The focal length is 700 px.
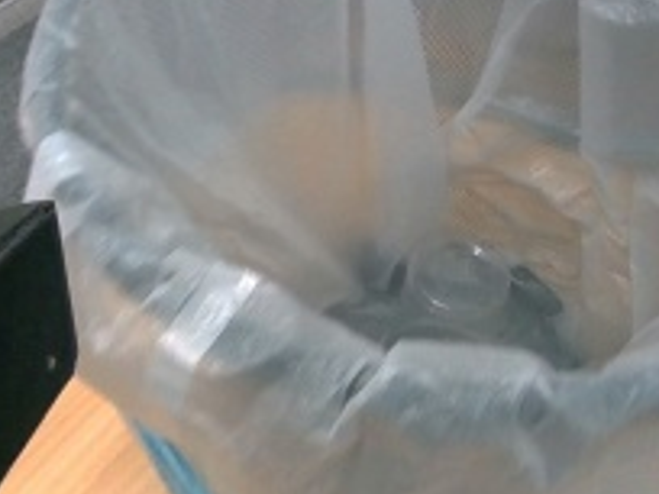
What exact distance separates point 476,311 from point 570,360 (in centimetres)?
6.0

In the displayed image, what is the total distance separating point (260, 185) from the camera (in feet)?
0.982

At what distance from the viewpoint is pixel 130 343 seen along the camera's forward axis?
0.451 ft

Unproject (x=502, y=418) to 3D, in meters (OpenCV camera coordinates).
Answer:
(0.030, 0.030, 0.122)

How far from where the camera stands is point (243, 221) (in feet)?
0.866

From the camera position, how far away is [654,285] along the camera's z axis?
0.290 m

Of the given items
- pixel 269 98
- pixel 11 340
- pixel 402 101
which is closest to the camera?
pixel 11 340

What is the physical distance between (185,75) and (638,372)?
0.189 metres

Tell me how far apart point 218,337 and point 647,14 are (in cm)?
20.7

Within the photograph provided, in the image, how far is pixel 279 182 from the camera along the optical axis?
1.053 ft

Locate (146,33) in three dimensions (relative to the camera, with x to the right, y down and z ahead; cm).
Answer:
(-5.9, -6.9, 23.0)

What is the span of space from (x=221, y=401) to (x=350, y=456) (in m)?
0.025

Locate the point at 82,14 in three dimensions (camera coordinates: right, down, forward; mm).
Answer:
(-68, -64, 196)

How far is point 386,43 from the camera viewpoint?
0.977 ft

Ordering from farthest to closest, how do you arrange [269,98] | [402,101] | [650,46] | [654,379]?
1. [402,101]
2. [269,98]
3. [650,46]
4. [654,379]

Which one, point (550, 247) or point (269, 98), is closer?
point (269, 98)

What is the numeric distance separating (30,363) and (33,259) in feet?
0.041

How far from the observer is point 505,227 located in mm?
407

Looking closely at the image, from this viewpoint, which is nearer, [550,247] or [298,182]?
[298,182]

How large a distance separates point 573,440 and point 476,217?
11.99 inches

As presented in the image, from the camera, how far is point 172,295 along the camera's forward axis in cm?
13.8

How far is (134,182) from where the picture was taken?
0.166 metres
